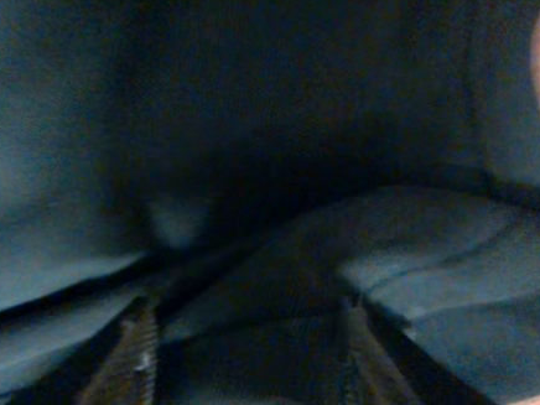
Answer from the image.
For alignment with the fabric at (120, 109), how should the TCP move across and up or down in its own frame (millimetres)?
It's 32 millimetres to the left and 45 millimetres up.
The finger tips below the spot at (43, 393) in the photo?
No.
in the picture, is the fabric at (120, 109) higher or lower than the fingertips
The fabric at (120, 109) is higher in the picture.
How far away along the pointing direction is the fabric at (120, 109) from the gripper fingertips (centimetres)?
Approximately 2.8 centimetres.
